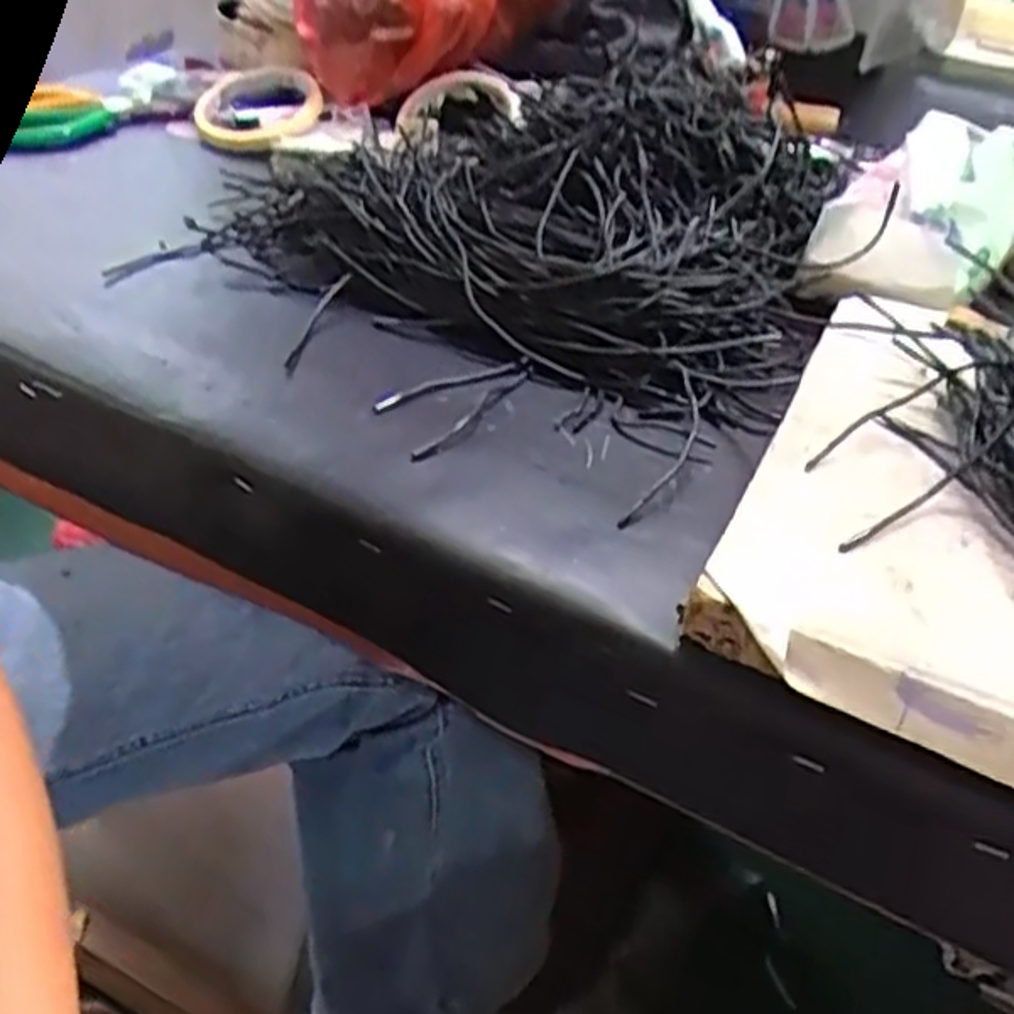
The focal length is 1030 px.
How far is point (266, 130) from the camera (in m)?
0.78
